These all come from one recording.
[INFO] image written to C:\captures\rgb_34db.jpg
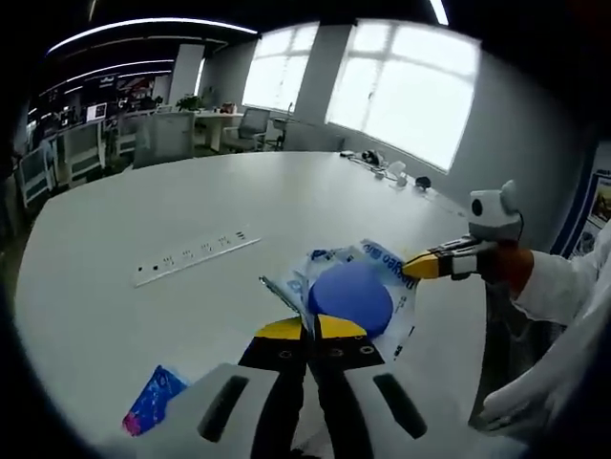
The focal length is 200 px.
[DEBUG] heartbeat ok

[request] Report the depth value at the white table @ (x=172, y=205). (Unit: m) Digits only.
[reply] 0.433
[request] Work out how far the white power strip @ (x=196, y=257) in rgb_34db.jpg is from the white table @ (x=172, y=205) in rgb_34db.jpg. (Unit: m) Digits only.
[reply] 0.211
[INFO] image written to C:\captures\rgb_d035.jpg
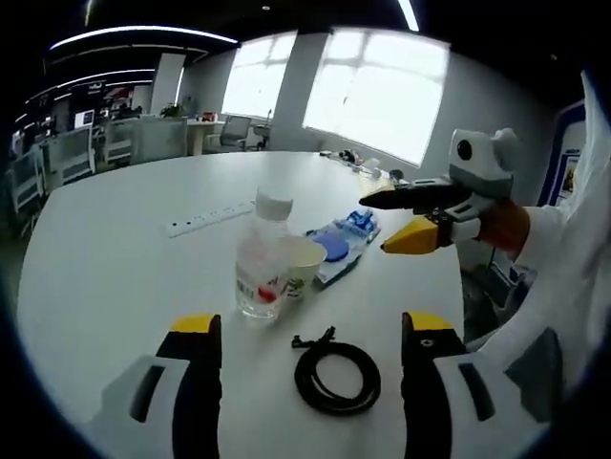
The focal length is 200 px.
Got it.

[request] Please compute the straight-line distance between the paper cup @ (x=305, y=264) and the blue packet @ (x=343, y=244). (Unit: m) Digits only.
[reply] 0.191
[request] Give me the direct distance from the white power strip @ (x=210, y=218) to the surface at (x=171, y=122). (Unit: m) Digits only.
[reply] 1.277
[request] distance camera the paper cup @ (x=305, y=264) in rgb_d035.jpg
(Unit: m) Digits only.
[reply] 0.257
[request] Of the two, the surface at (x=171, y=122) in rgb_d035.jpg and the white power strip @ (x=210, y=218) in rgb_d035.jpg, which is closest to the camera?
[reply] white power strip @ (x=210, y=218) in rgb_d035.jpg
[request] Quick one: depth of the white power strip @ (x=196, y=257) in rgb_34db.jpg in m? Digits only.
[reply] 0.331
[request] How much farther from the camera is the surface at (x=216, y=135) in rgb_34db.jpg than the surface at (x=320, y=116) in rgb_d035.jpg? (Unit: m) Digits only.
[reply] 0.419
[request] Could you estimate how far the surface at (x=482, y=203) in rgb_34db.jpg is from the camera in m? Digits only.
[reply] 0.189
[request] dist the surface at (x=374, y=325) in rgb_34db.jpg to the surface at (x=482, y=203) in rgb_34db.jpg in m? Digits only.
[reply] 0.208
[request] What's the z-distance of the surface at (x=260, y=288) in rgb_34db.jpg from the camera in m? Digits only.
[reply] 0.317
